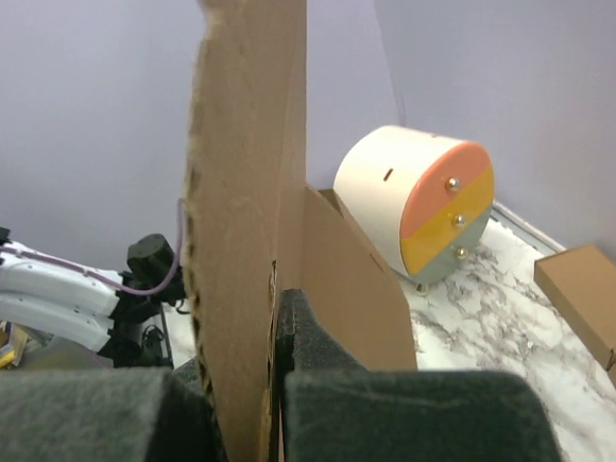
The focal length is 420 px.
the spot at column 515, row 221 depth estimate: 82.5 cm.
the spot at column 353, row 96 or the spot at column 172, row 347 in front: The spot at column 172, row 347.
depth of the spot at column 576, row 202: 68.0 cm.
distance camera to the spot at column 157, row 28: 78.8 cm.
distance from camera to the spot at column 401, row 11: 86.4 cm.
